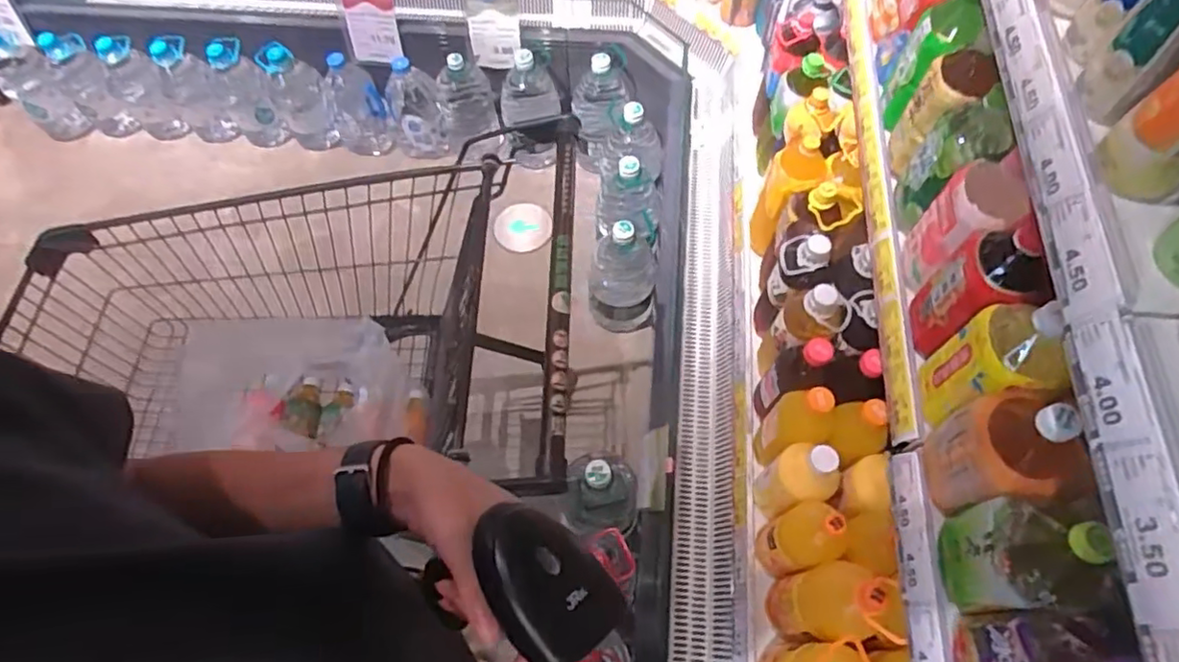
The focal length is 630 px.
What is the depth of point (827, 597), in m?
0.83
